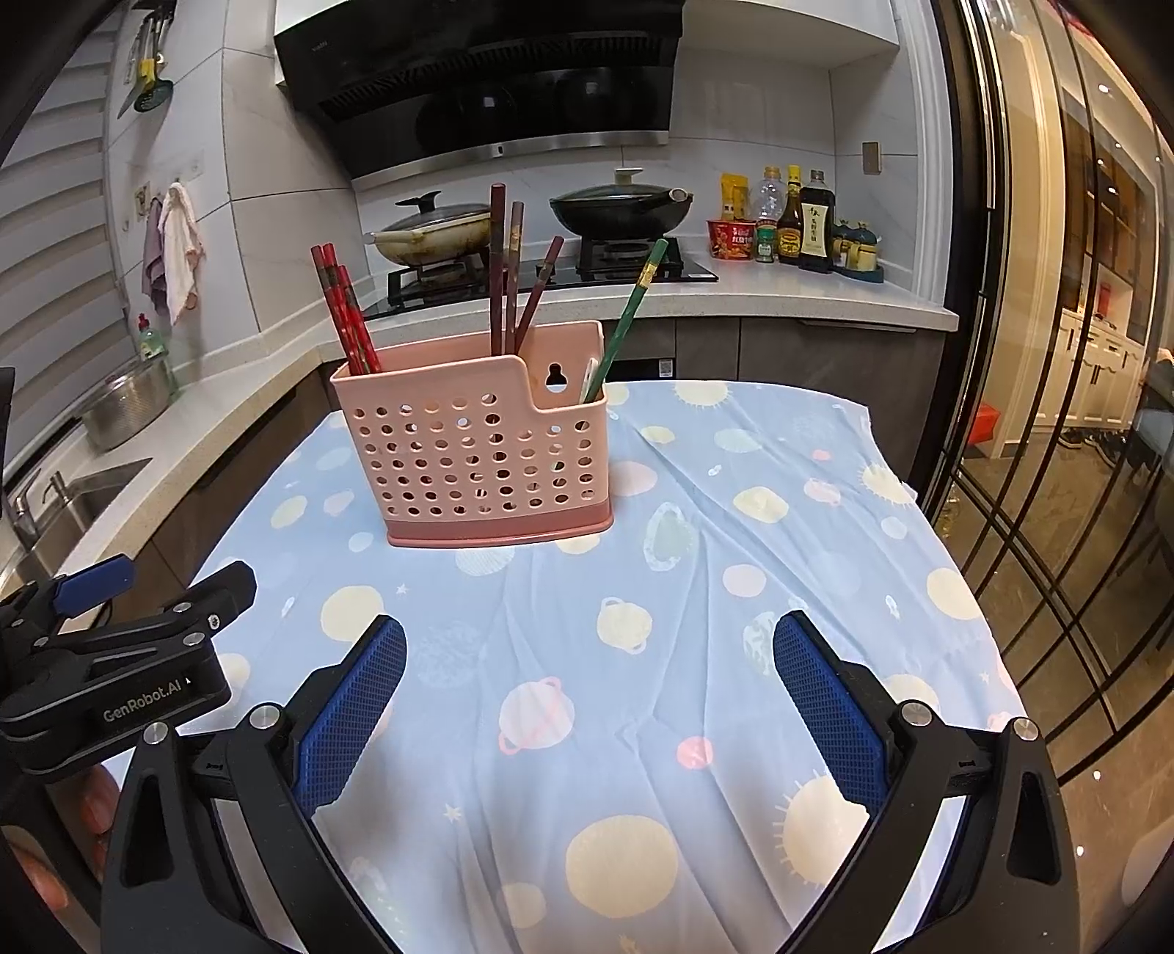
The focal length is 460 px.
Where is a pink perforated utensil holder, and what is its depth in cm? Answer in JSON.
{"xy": [475, 452], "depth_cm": 29.5}
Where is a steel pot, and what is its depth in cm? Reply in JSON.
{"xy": [621, 210], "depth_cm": 78.5}
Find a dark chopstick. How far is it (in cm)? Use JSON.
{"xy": [556, 243], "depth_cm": 28.7}
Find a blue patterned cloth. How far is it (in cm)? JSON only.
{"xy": [593, 766], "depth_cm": 20.2}
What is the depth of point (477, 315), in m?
0.72
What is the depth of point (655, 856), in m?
0.16
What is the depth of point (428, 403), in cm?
27.3
